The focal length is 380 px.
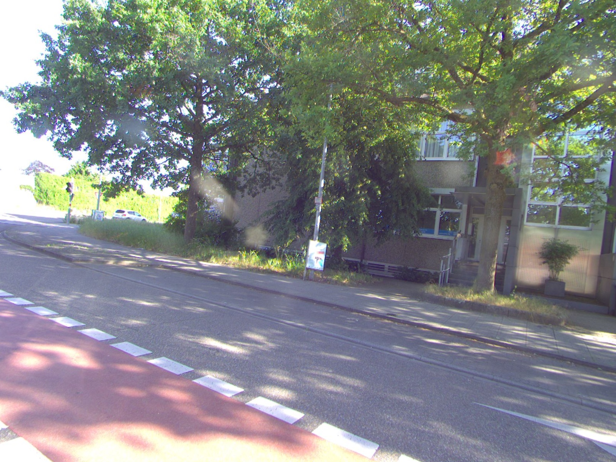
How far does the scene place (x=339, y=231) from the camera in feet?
45.7

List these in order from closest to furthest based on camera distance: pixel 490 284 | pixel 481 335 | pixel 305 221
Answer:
1. pixel 481 335
2. pixel 490 284
3. pixel 305 221

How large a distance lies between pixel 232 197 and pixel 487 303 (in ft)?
61.8

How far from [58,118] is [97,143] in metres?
2.95

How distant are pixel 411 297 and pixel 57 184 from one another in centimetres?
6727

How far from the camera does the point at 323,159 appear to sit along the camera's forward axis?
40.3 ft

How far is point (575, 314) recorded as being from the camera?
38.3 feet

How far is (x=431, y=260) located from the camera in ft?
62.3

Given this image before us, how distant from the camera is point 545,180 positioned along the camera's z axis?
14.4m

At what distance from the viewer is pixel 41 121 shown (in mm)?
13948

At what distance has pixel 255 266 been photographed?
13.3 meters

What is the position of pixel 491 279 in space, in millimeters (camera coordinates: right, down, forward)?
(5001, 1279, 10448)

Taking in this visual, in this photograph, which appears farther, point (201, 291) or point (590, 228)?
point (590, 228)

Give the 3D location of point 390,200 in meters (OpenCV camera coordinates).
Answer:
(3.21, -1.14, 14.88)

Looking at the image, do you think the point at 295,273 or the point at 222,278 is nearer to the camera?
the point at 222,278

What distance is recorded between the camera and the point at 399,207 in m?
14.4

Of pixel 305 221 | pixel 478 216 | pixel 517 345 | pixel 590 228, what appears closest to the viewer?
pixel 517 345

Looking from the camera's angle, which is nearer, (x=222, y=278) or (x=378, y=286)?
(x=222, y=278)

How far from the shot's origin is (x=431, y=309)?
947 cm

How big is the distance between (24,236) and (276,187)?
13.2 meters

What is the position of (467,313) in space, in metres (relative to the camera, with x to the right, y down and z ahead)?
(3.94, 1.98, 9.43)

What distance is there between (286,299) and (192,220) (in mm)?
8830

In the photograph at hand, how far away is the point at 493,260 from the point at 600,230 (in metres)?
8.56
